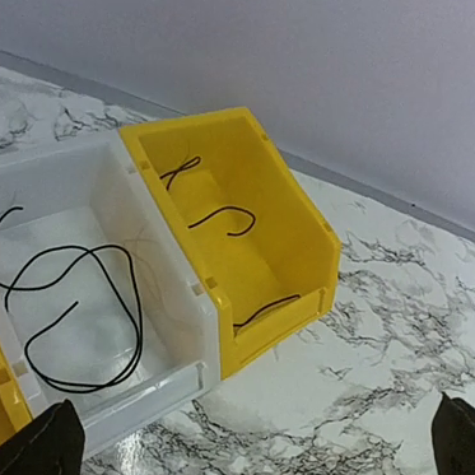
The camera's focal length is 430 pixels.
Operator: Is the white bin at column 80, row 187 down or up from the yellow bin at column 266, row 266, going by the image?
(A) up (B) down
Robot: (A)
Operator: If the white bin at column 80, row 187 were picked up and set down at the yellow bin at column 266, row 266, which way would it have moved across the image: left or right?
(A) right (B) left
Robot: (A)
